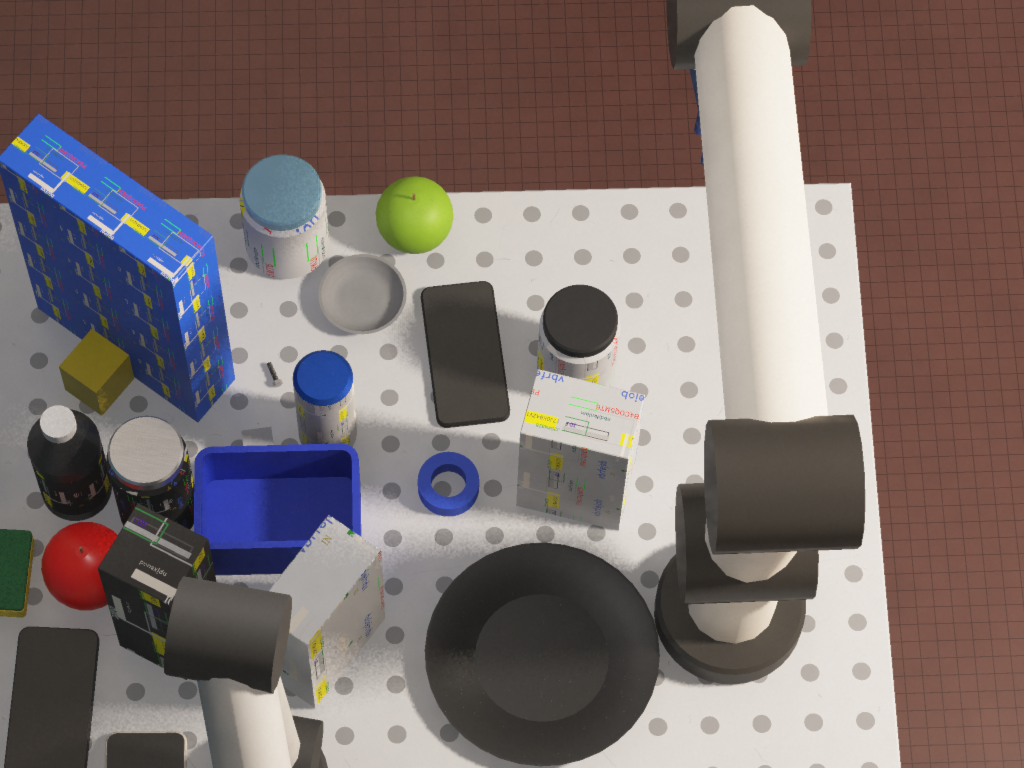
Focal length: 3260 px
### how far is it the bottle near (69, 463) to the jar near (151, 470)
0.08m

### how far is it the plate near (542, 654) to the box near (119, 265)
0.51m

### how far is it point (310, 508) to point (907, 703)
0.92m

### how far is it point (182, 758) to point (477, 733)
0.26m

